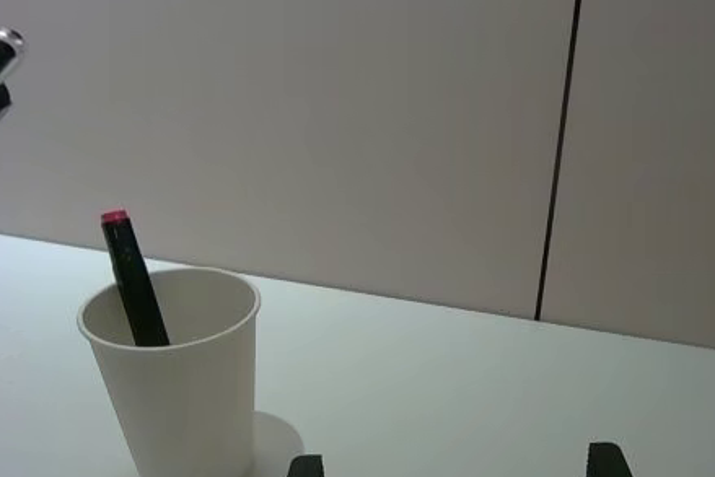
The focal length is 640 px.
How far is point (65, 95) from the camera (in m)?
0.570
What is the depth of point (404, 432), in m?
0.431
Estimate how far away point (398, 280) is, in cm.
58.4
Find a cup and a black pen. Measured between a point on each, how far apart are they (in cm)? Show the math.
Cup: at (179, 394), depth ≈ 31.6 cm
Black pen: at (129, 267), depth ≈ 33.0 cm
Offset in the image plane ≈ 7.1 cm
Depth offset = 33.0 - 31.6 = 1.4 cm
Straight-line distance = √(offset in the image plane² + depth offset²) = √(7.1² + 1.4²) = 7.2 cm
